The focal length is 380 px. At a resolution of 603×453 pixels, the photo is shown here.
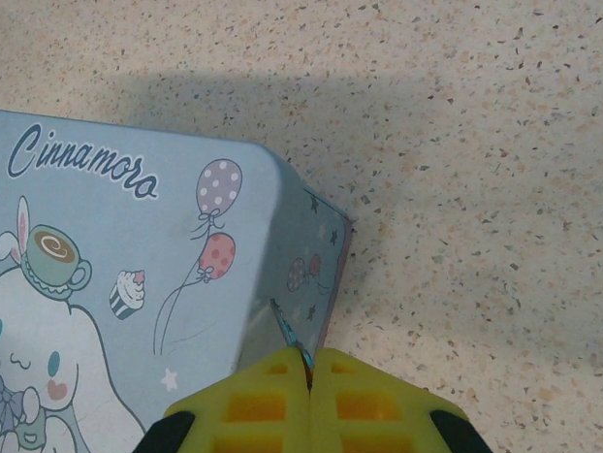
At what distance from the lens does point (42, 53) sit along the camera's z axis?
0.968 ft

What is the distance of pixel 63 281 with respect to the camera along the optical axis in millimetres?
126

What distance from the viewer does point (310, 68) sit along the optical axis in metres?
0.193

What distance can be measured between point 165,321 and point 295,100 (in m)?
0.130

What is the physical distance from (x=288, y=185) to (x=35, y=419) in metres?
0.111

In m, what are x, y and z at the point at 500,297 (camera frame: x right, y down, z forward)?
(0.075, 0.027, 0.141)

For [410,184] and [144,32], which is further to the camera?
[144,32]

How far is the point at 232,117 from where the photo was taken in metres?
0.208

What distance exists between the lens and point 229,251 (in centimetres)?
10.4

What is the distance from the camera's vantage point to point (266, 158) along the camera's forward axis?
0.108 metres

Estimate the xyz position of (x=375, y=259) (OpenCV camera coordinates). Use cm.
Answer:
(3.2, 1.4, 16.3)

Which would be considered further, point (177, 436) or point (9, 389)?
point (9, 389)

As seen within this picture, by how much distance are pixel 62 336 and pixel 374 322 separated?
0.114 m

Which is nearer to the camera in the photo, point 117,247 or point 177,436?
point 177,436

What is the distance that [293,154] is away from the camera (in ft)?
0.618

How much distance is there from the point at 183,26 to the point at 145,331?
7.96 inches

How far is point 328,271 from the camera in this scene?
153 millimetres

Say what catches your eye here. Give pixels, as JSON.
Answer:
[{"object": "key", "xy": [288, 332]}]
